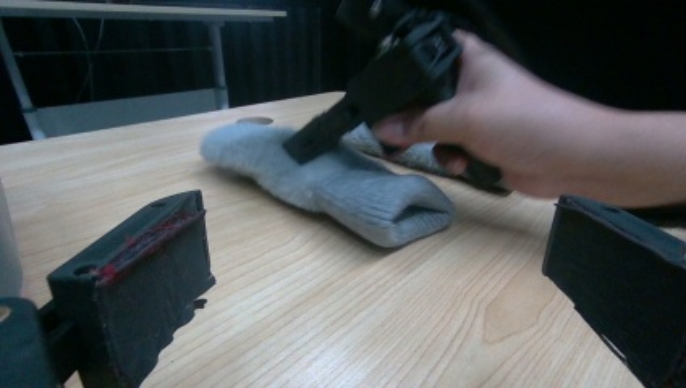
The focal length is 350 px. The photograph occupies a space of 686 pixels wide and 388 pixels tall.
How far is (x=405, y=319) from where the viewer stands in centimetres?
17.5

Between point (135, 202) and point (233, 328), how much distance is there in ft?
0.54

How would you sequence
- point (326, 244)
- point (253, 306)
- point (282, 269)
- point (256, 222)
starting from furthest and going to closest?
1. point (256, 222)
2. point (326, 244)
3. point (282, 269)
4. point (253, 306)

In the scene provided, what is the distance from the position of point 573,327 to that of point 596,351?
0.01m

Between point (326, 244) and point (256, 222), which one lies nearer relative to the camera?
point (326, 244)

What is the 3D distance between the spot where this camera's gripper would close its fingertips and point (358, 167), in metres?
0.15

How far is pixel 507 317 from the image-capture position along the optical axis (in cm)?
17.7

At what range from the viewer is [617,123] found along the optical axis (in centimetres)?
18.7

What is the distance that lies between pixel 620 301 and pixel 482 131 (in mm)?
149

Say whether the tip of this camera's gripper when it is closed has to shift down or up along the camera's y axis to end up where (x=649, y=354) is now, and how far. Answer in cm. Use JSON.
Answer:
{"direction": "down", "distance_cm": 2.3}

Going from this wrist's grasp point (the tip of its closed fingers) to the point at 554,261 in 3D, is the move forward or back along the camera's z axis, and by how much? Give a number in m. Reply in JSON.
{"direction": "back", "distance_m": 0.024}

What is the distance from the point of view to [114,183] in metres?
0.30

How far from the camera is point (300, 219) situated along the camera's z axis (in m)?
0.26

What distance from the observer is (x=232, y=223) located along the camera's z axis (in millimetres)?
248

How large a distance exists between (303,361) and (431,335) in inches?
2.39

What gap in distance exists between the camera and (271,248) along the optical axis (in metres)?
0.23

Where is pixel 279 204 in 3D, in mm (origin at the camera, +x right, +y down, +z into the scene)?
(-50, 8, 276)

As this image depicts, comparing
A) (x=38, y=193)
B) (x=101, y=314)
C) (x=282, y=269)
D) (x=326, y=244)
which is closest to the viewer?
(x=101, y=314)

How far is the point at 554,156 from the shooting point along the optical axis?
197 millimetres

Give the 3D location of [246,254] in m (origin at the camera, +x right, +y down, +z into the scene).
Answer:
(-0.060, 0.037, 0.217)

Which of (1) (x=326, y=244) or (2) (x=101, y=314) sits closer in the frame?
(2) (x=101, y=314)

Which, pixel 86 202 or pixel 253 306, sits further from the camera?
pixel 86 202

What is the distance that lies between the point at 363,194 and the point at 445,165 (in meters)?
0.07

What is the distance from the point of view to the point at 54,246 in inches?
8.58

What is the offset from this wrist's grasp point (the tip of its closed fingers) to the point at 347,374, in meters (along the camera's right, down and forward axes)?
(-0.008, 0.068, 0.033)

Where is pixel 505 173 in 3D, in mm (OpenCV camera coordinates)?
(106, -13, 228)

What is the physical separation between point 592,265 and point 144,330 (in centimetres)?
9.4
